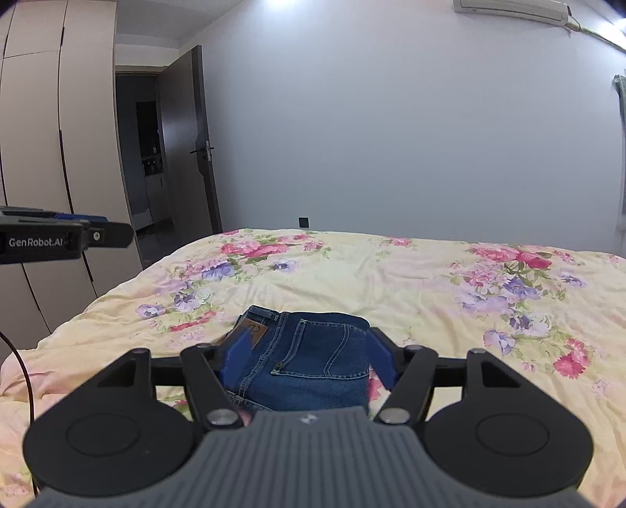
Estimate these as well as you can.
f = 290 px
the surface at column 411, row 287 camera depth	0.67 m.
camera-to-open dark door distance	2.15 m.
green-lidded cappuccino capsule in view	False.
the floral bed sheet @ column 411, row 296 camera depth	0.63 m.
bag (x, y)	Not in the image.
